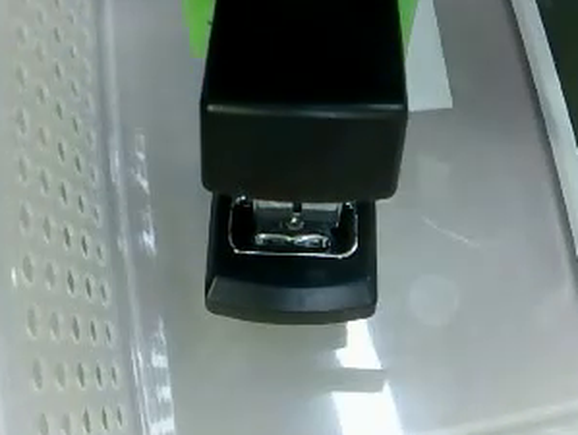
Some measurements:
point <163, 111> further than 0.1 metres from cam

yes

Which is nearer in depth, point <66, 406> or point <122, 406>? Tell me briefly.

Checking point <66, 406> against point <122, 406>, the one with less depth is point <66, 406>.

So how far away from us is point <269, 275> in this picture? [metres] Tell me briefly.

From where the picture was taken, point <269, 275> is about 0.130 metres away.

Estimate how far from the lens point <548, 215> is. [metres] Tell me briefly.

From where the picture was taken, point <548, 215> is about 0.210 metres away.

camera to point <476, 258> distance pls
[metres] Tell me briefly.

In this image, the depth of point <476, 258> is roughly 0.209 metres.

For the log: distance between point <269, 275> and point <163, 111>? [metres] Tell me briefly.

Straight-line distance, point <269, 275> to point <163, 111>: 0.112 metres.

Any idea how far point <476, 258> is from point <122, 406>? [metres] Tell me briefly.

The vector from point <476, 258> to point <122, 406> has a length of 0.115 metres.

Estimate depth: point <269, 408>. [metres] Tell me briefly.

The camera is separated from point <269, 408> by 0.202 metres.

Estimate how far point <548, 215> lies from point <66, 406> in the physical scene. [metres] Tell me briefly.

Point <66, 406> and point <548, 215> are 0.152 metres apart.

